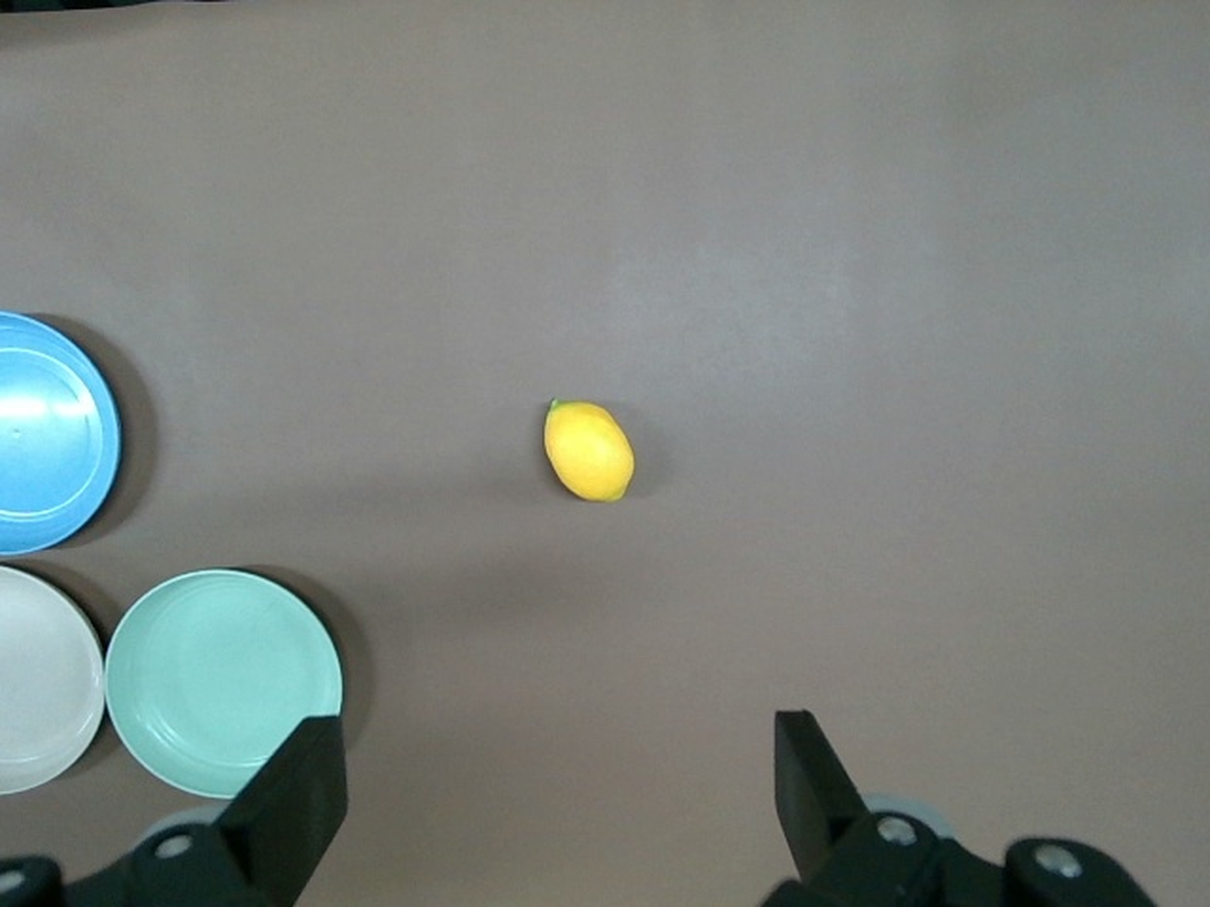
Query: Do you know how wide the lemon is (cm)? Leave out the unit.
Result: 7.0
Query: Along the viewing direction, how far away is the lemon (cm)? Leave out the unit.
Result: 55.9
